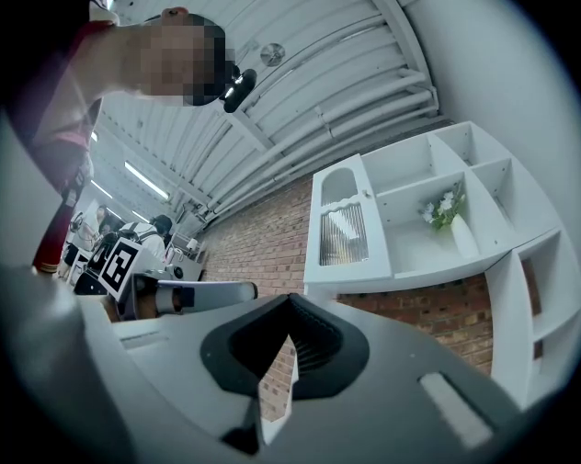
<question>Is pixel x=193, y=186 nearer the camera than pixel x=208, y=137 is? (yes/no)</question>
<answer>no</answer>
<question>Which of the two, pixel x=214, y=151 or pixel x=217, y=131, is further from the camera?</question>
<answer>Pixel x=214, y=151, I'd say.</answer>
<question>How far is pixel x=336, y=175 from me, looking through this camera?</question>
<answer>0.76m, roughly.</answer>
